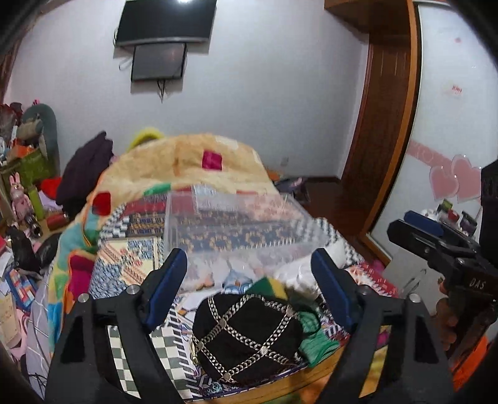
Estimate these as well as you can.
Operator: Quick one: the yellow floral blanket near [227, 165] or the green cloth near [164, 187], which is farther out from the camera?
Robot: yellow floral blanket
